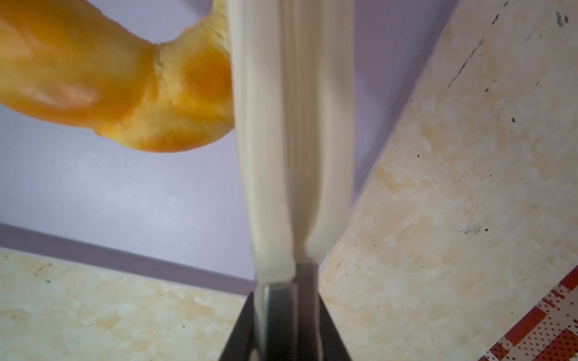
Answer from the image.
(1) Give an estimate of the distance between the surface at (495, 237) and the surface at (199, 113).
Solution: 34.0 cm
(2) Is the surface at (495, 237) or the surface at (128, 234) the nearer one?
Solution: The surface at (128, 234)
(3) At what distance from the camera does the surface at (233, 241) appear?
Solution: 19.6 cm
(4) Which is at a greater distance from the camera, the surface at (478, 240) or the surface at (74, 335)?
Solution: The surface at (478, 240)
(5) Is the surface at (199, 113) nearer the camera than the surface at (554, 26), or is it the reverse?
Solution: The surface at (199, 113)
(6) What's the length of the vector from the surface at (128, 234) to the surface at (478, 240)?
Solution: 34.4 cm
